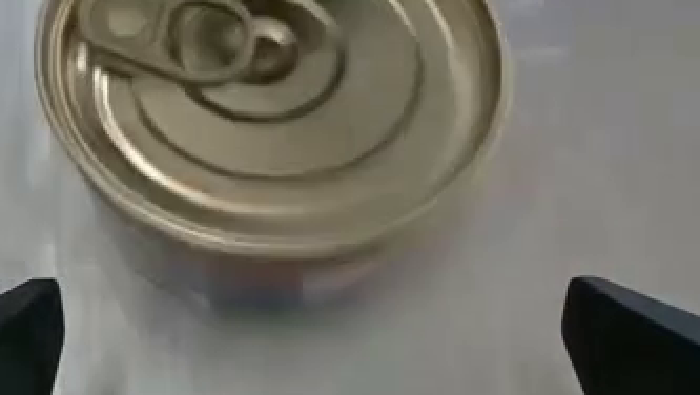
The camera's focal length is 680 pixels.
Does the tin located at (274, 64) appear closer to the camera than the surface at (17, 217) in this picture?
Yes
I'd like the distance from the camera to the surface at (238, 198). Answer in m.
0.119 meters
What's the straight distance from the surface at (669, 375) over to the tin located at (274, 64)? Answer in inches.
3.3 inches
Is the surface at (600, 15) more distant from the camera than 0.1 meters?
Yes
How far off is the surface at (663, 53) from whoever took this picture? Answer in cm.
20.9 centimeters
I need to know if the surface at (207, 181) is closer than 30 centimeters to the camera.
Yes
